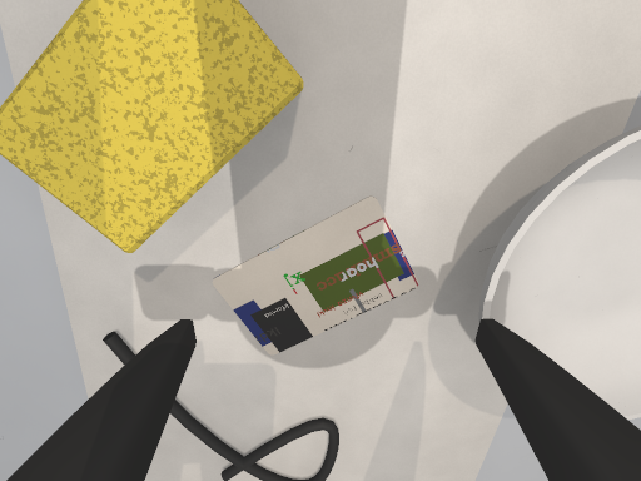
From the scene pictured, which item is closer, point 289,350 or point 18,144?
point 18,144

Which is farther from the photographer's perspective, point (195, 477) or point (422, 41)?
point (195, 477)

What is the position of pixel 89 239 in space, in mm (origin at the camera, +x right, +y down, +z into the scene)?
(-102, 0, 160)

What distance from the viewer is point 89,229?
158mm

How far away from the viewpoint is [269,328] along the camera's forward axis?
18.4cm

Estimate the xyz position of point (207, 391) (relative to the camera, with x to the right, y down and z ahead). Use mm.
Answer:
(-63, 83, 201)

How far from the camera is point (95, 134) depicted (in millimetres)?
114

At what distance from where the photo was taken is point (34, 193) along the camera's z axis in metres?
0.153

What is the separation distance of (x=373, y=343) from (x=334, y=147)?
10.5 cm

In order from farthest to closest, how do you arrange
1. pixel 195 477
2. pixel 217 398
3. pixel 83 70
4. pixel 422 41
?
1. pixel 195 477
2. pixel 217 398
3. pixel 422 41
4. pixel 83 70

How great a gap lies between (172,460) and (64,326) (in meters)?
0.107

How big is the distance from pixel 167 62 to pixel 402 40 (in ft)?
0.271

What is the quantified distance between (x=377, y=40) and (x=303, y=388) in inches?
6.86

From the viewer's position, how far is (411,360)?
0.199 meters

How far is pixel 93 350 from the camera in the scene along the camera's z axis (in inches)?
7.29

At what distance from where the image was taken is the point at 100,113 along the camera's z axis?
0.111m

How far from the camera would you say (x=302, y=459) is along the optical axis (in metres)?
0.229
